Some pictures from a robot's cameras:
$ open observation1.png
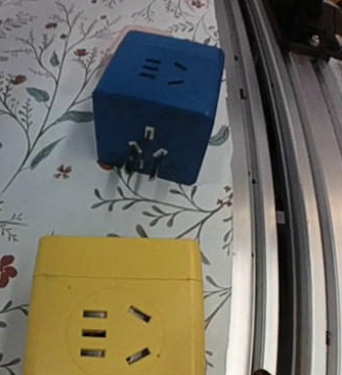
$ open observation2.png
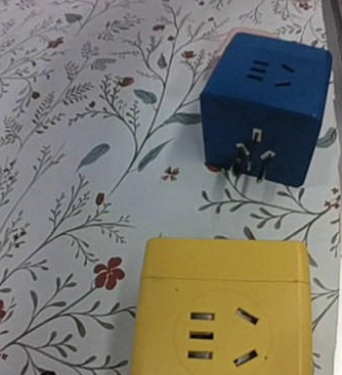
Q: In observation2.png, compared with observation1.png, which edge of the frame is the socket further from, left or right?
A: left
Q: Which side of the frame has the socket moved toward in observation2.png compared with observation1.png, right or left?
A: right
